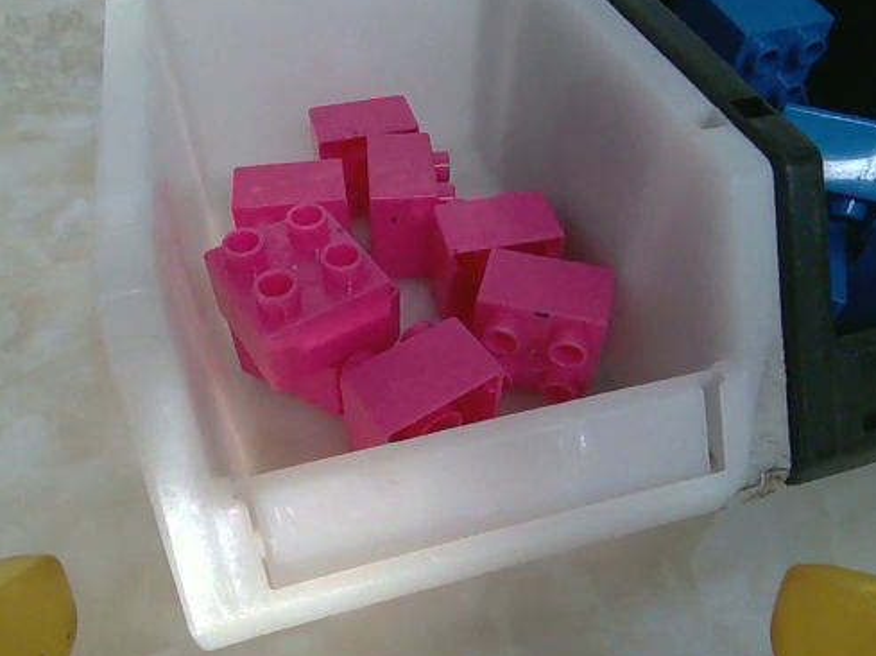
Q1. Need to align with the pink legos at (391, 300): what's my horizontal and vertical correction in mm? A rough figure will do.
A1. 7 millimeters to the left; 11 millimeters up.

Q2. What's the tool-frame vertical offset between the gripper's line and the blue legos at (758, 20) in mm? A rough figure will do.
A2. 66 millimeters up.

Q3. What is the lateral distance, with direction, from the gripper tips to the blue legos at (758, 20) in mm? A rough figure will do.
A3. 103 millimeters to the right.

